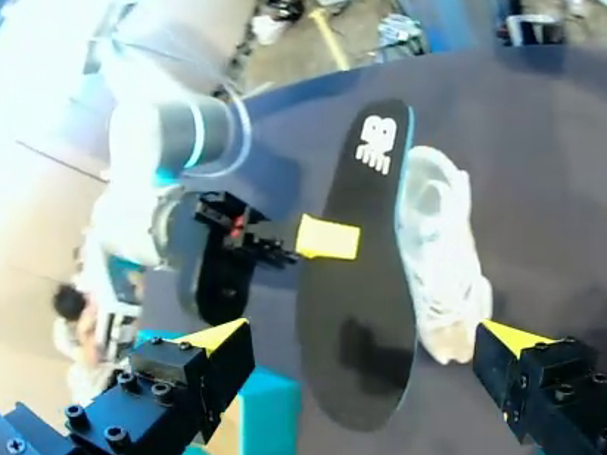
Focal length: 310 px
3D distance between the insole located at (360, 290) and the spot at pixel (382, 268): 0.8 inches
Euclidean distance the spot at pixel (268, 382) to the spot at pixel (127, 33): 86.5 inches
the insole located at (360, 290) camera depth: 8.0 inches
depth gap the spot at pixel (127, 33) vs the spot at pixel (268, 382): 41.9 inches
the spot at pixel (273, 357) vs the spot at pixel (389, 446) depth delta: 6.6 inches
camera depth of the spot at pixel (567, 321): 11.3 inches
